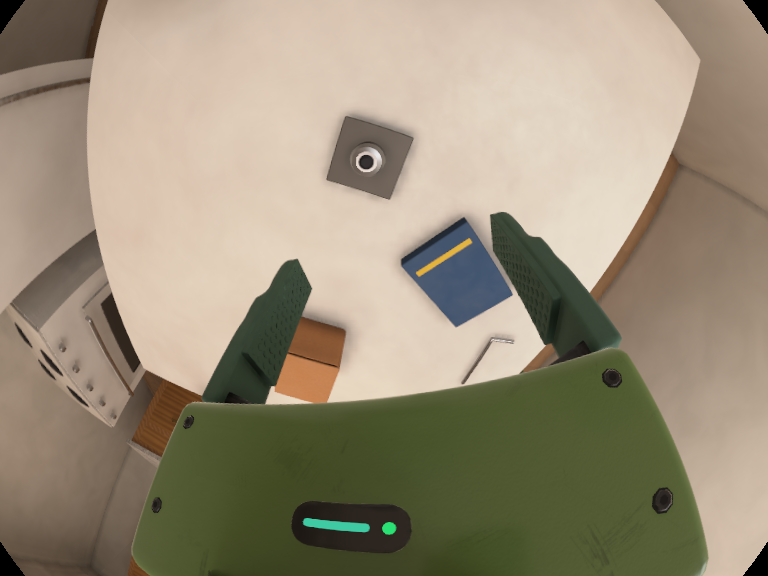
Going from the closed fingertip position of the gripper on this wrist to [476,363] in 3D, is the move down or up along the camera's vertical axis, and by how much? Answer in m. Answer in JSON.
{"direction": "down", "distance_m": 0.197}

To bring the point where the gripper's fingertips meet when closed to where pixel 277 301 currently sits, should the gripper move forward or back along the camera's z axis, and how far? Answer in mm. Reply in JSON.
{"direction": "back", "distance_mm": 25}

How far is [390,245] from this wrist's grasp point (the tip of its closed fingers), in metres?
0.317

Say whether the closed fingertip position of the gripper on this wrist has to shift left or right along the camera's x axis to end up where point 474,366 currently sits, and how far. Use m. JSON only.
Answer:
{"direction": "right", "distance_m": 0.212}

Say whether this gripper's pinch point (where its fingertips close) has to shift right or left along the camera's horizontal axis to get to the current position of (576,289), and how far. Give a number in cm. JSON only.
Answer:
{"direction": "right", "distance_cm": 5.4}

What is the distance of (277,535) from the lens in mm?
30

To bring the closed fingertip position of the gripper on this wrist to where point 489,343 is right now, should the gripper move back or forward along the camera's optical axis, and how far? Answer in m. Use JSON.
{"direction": "forward", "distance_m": 0.431}

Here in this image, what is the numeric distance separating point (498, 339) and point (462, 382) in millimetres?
168

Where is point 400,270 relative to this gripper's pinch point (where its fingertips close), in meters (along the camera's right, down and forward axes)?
(0.024, -0.012, 0.341)

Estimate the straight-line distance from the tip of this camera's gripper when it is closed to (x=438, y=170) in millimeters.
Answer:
292

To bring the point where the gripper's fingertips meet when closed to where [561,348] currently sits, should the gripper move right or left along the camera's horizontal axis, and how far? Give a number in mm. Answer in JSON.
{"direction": "right", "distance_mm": 53}

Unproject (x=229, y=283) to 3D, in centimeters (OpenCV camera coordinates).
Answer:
(-32.1, -0.9, 51.5)

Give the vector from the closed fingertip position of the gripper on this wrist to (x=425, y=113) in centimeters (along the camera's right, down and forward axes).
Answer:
(5.2, -22.5, 18.7)

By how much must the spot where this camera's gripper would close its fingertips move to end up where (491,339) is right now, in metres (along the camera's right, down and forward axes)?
(0.230, 0.131, 0.426)

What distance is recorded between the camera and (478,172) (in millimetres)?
378

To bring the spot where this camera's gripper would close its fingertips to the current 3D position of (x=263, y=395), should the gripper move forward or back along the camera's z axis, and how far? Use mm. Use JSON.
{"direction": "back", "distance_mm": 46}

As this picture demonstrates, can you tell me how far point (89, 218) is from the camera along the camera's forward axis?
686 millimetres

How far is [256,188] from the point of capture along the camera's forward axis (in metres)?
0.401
